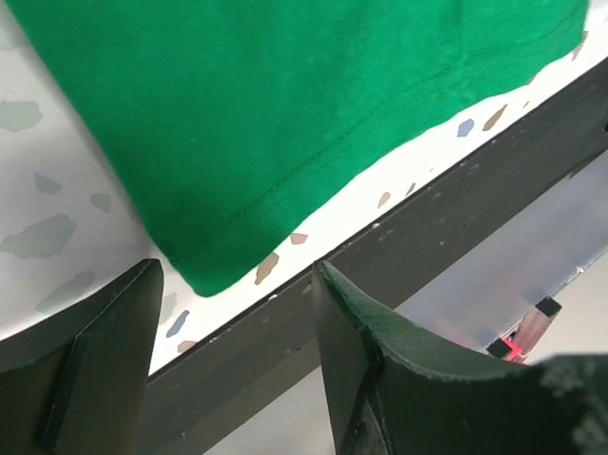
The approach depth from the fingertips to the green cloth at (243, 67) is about 3 cm.
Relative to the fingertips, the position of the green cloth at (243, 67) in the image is higher.
